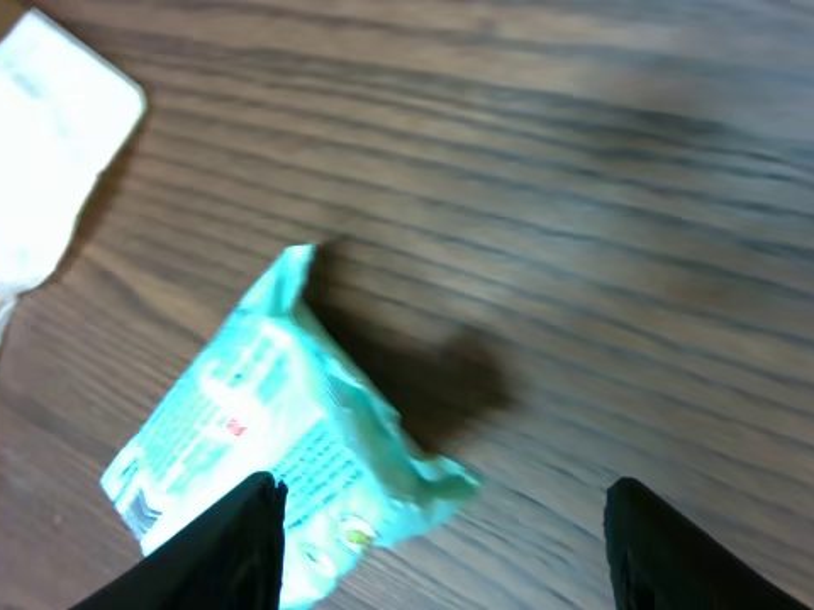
From the fingertips, the distance to the green packet near [270, 407] comes to 6 cm.
Measured at the fingertips, my distance to the barcode near [138, 515] is 12 cm.
